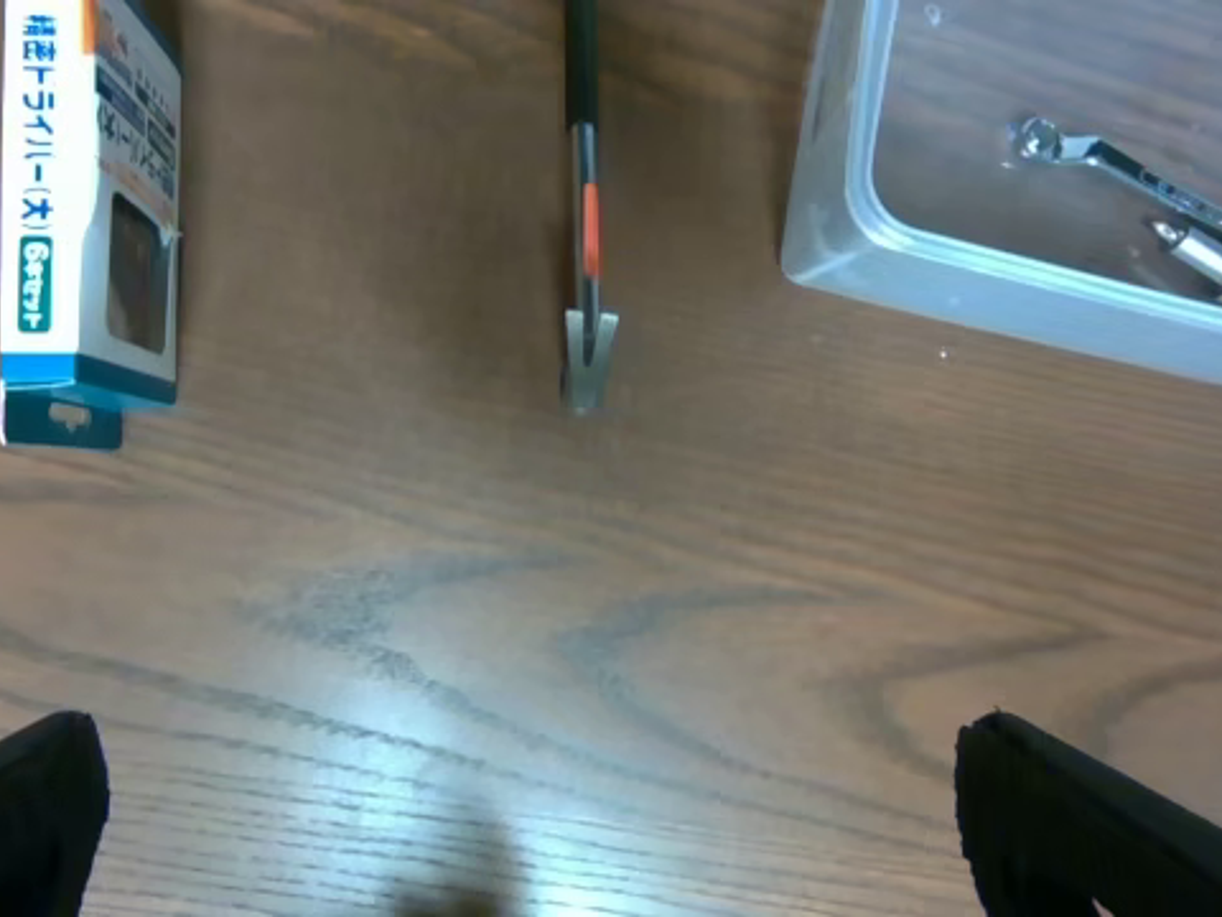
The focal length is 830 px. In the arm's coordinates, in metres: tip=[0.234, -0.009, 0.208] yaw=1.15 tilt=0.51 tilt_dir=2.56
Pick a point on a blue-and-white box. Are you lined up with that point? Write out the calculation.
Blue-and-white box: pixel (90, 62)
Spot straight below the gripper: (507, 576)
Offset right in the image: about -0.124 m
Offset up in the image: about 0.154 m
Image right, in the arm's axes = (cos(yaw), sin(yaw)) = (cos(1.15), sin(1.15)) = (0.408, 0.913)
Image up, in the arm's axes = (-sin(yaw), cos(yaw)) = (-0.913, 0.408)
Move = offset right * image right + offset up * image up = -0.124 * (0.408, 0.913) + 0.154 * (-0.913, 0.408) = (-0.191, -0.050) m
Goal = tip + move = (0.234, -0.009) + (-0.191, -0.050) = (0.043, -0.059) m
Distance to move = sqrt((-0.191)^2 + (-0.050)^2) = 0.197 m
Lined up (within 0.02 m)? 0.197 >= 0.02, so no
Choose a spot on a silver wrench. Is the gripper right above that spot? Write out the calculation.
Silver wrench: pixel (1047, 143)
Spot straight below the gripper: (507, 576)
Offset right in the image: about 0.217 m
Offset up in the image: about 0.176 m
Image right, in the arm's axes = (cos(yaw), sin(yaw)) = (cos(1.15), sin(1.15)) = (0.408, 0.913)
Image up, in the arm's axes = (-sin(yaw), cos(yaw)) = (-0.913, 0.408)
Move = offset right * image right + offset up * image up = 0.217 * (0.408, 0.913) + 0.176 * (-0.913, 0.408) = (-0.072, 0.270) m
Goal = tip + move = (0.234, -0.009) + (-0.072, 0.270) = (0.162, 0.261) m
Distance to move = sqrt((-0.072)^2 + 0.270^2) = 0.279 m
Lined up (within 0.02 m)? 0.279 >= 0.02, so no
